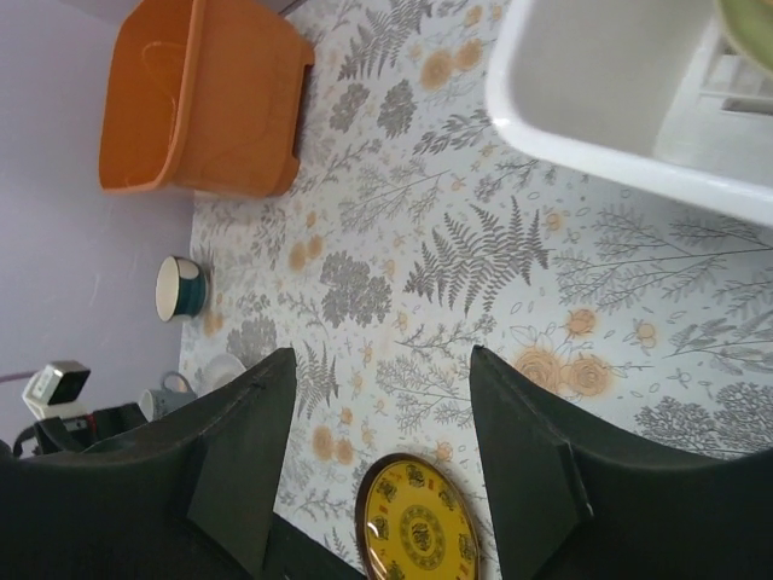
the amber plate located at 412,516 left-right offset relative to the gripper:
Right 2.5 cm.
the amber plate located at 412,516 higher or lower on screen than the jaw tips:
Lower.
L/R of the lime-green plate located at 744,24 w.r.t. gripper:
Right.
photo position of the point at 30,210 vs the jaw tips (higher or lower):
Higher.
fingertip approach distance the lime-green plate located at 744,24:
16.6 cm.
